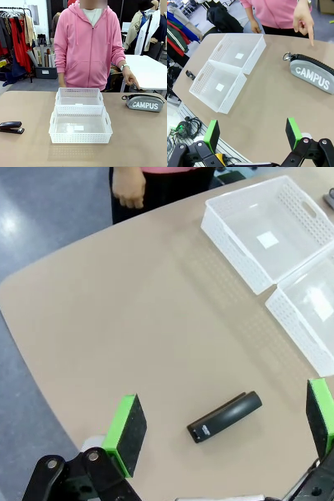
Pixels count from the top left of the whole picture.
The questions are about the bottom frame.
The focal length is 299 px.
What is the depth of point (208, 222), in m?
0.595
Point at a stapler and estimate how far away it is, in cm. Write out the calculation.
Pixel: (224, 417)
Endpoints: (191, 436), (258, 395)
Size in the image = √((258 - 191)² + (436 - 395)²) = 79 px
Real size ≈ 12.2 cm
Distance from the camera = focal length × real size / size in the image = 299 × 12.2 / 79 = 46.2 cm
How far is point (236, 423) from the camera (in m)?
0.478
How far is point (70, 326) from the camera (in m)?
0.460
